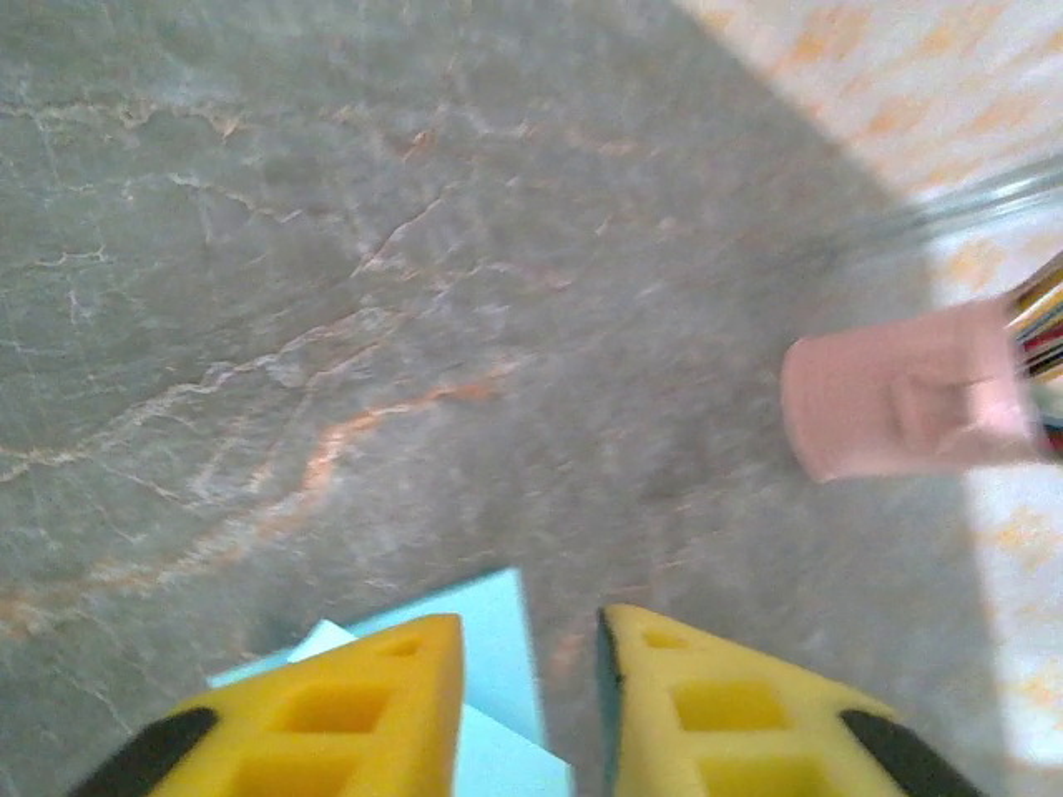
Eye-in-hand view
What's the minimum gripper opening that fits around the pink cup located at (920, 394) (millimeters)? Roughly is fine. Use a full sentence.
The pink cup located at (920, 394) measures 83 millimetres across.
